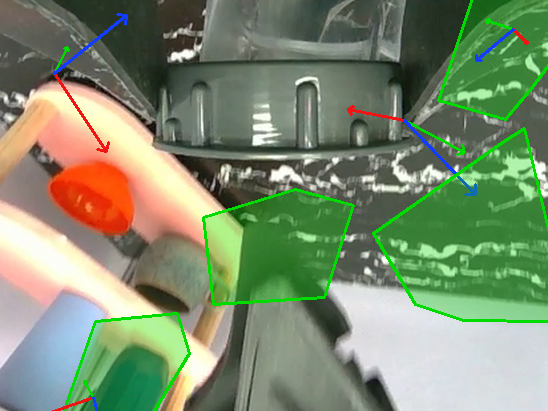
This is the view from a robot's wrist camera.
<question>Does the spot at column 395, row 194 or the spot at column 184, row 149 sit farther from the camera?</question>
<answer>spot at column 395, row 194</answer>
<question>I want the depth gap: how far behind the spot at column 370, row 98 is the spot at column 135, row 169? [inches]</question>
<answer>21.5</answer>
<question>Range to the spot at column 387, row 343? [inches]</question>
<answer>28.7</answer>
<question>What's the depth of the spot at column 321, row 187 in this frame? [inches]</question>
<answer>24.1</answer>
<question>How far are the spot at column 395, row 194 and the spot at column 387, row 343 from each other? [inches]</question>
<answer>9.9</answer>
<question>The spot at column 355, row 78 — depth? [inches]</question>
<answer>4.2</answer>
